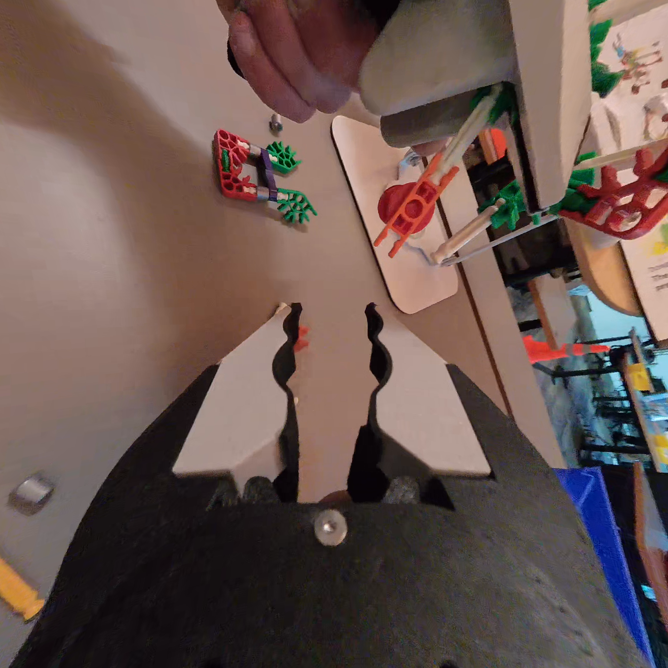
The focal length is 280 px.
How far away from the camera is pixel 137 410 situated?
14.1 centimetres

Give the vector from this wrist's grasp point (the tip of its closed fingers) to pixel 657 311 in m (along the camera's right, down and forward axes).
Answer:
(0.226, -0.001, 0.044)

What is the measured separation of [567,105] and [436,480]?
102mm

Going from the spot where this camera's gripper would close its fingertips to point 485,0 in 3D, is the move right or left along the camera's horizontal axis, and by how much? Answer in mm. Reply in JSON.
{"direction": "right", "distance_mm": 41}

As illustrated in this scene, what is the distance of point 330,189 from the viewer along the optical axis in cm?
27.1

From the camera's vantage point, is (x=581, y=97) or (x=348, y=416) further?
(x=348, y=416)

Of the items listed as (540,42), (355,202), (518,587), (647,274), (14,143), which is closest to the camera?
(518,587)

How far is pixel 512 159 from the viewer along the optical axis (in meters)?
0.103

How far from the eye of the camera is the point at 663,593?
4.488ft

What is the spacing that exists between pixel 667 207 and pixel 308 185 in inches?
9.17

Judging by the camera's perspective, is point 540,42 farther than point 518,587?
Yes

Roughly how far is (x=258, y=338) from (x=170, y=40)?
23.9 cm

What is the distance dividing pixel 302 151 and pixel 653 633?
108.12 inches

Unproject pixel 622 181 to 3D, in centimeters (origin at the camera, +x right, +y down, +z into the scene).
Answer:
(18.9, -10.0, 18.4)

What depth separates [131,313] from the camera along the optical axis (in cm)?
14.8

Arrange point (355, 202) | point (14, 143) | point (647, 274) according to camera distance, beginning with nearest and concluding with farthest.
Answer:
point (14, 143) < point (647, 274) < point (355, 202)

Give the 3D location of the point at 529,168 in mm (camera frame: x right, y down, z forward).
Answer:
(63, -54, 91)

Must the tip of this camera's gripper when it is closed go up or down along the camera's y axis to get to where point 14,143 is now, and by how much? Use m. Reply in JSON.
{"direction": "up", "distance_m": 0.075}

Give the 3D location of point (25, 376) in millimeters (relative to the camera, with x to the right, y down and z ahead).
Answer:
(-131, 18, 119)

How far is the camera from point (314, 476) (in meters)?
0.197

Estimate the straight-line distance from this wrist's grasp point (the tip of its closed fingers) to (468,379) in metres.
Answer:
0.082

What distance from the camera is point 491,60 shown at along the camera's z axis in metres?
0.079

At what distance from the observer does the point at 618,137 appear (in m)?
0.184

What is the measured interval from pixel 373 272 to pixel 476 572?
264 mm

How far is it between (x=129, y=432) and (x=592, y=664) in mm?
168

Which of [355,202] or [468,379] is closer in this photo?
[468,379]

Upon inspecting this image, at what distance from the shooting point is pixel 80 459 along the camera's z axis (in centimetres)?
12.5
